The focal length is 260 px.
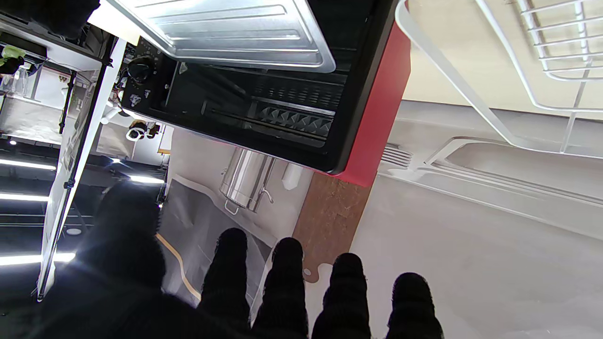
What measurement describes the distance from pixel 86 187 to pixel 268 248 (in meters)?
4.320

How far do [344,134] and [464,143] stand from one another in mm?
366

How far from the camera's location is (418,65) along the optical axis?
1.230ft

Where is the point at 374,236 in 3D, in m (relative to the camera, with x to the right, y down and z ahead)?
(0.174, 0.125, 0.522)

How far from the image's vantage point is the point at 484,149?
43.6 cm

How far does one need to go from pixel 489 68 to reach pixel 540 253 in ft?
0.969

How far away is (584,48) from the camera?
0.799ft

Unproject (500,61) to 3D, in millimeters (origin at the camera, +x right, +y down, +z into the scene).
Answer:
(257, -138, 308)

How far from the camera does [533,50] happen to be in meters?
0.267

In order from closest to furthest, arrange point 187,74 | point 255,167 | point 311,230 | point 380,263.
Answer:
point 187,74 → point 380,263 → point 311,230 → point 255,167

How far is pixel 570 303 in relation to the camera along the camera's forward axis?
0.360 metres

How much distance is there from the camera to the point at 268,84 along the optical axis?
0.440m

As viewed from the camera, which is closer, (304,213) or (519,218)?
(519,218)

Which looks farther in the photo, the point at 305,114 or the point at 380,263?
the point at 380,263

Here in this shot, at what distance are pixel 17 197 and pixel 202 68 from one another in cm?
448.9

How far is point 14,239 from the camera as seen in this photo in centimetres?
297.5

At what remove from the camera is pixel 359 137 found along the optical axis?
24.1cm

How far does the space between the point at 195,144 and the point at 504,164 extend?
935mm

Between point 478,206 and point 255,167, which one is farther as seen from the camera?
point 255,167

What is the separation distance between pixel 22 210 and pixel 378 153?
467.7 centimetres

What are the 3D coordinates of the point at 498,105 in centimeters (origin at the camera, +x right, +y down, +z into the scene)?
(33.5, -11.1, 40.5)

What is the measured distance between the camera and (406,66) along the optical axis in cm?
31.5

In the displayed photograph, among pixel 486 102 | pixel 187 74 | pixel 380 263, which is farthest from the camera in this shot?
pixel 380 263
